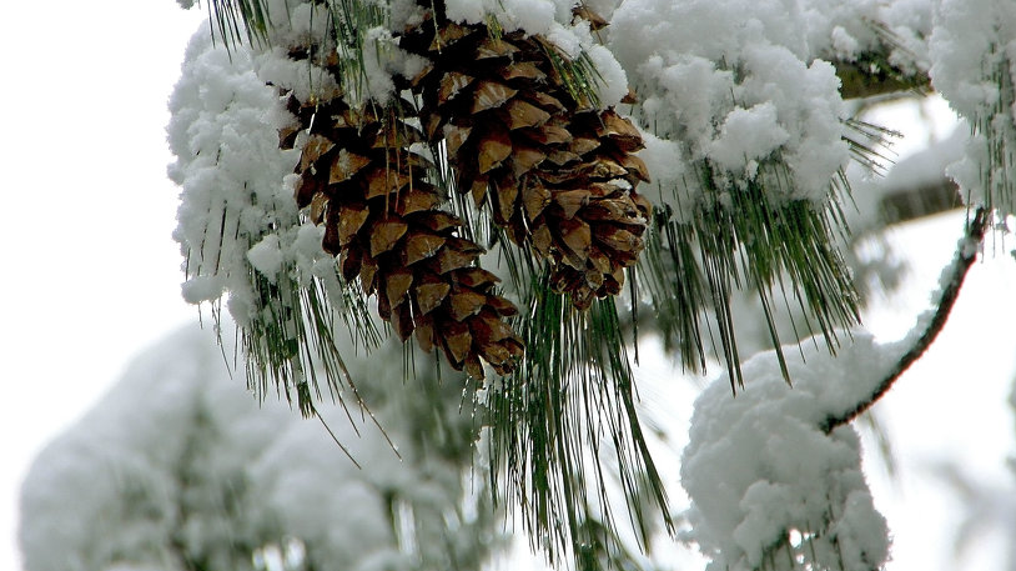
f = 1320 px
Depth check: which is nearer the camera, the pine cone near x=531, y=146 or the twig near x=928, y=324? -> the pine cone
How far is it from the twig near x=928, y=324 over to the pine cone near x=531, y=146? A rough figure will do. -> 34 cm
